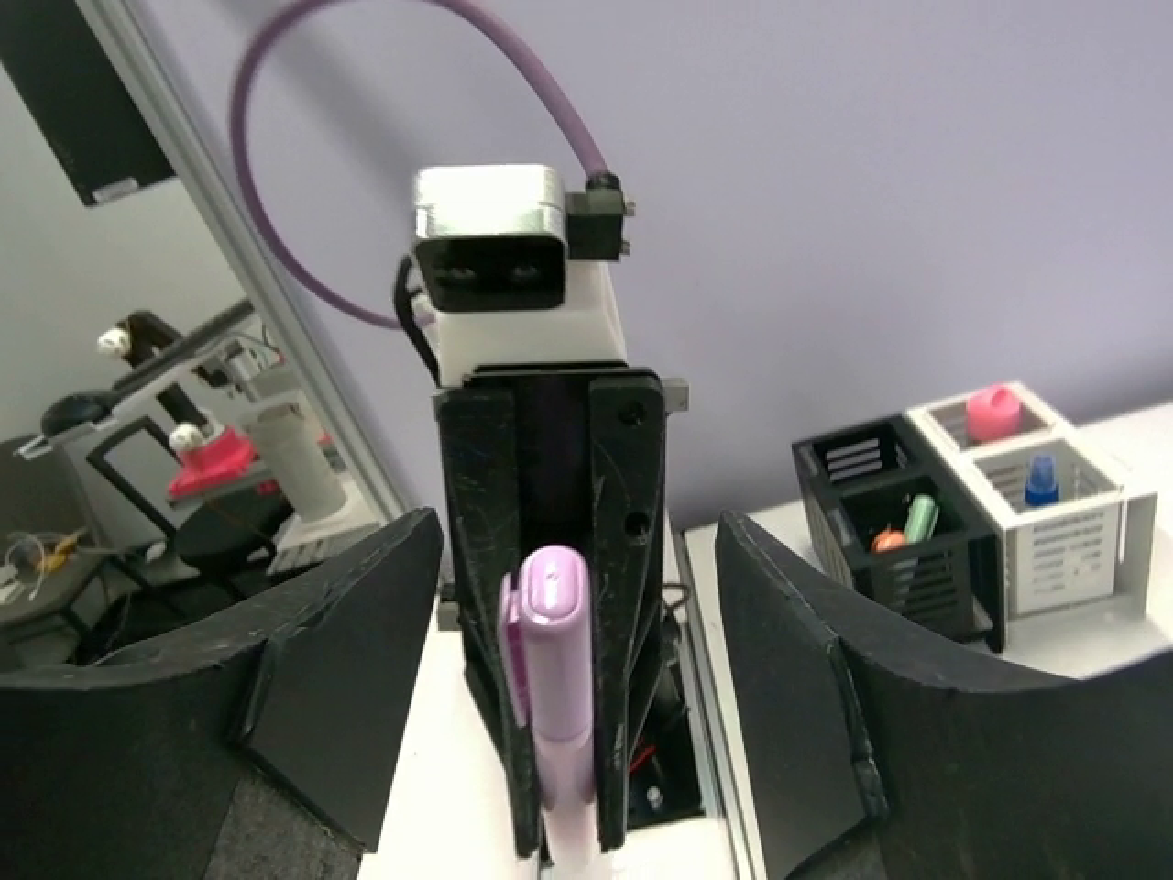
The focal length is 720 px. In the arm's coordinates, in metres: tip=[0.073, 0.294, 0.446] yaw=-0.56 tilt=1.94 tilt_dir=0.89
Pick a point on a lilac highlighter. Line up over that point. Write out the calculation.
Lilac highlighter: pixel (543, 624)
Spot straight below the gripper: (583, 550)
Offset right in the picture ≈ -0.008 m
Offset up in the picture ≈ -0.017 m
Picture right, in the arm's axes = (cos(yaw), sin(yaw)) = (cos(-0.56), sin(-0.56)) = (0.847, -0.531)
Picture up, in the arm's axes = (-sin(yaw), cos(yaw)) = (0.531, 0.847)
Move = offset right × picture right + offset up × picture up = -0.008 × (0.847, -0.531) + (-0.017) × (0.531, 0.847) = (-0.016, -0.010) m
New position = tip + move = (0.073, 0.294) + (-0.016, -0.010) = (0.057, 0.284) m
Length of the move = √((-0.016)² + (-0.010)²) = 0.019 m
Lined up before the move (within 0.02 m)? 0.019 < 0.02, so yes
